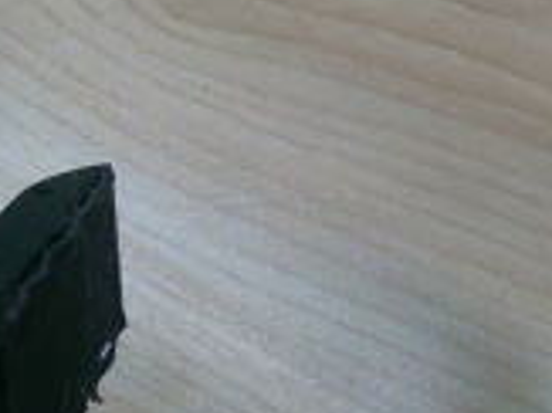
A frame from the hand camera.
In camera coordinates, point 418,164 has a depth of 148 millimeters.
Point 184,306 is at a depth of 137 millimeters.
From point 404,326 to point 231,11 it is 79 millimeters.
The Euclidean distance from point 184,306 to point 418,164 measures 54 millimeters.
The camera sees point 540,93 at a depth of 154 millimeters.
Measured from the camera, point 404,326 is 135 millimeters away.
